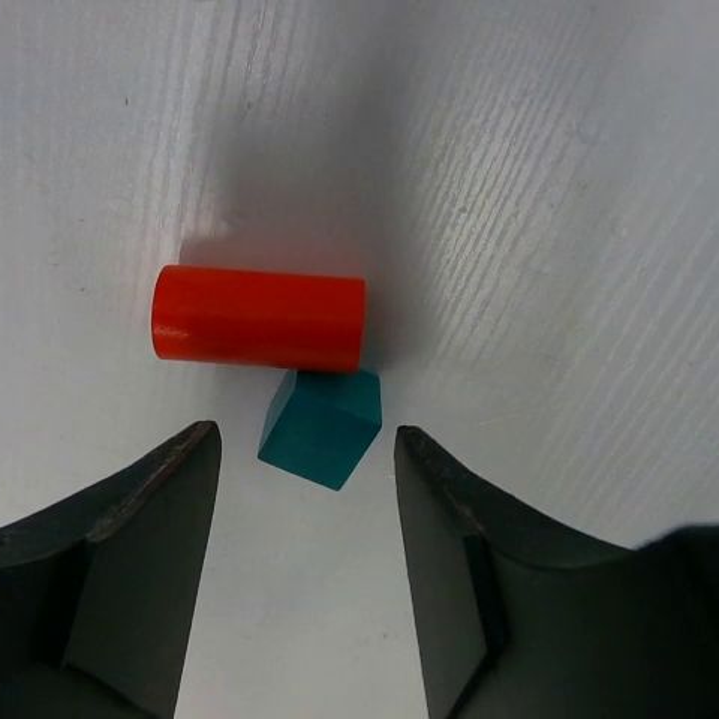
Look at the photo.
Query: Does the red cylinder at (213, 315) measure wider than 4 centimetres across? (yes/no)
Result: No.
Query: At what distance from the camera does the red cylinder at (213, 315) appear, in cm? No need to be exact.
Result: Approximately 14 centimetres.
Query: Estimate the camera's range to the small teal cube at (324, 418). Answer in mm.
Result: Approximately 148 millimetres.
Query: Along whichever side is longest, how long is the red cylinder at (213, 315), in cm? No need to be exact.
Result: Approximately 5 centimetres.
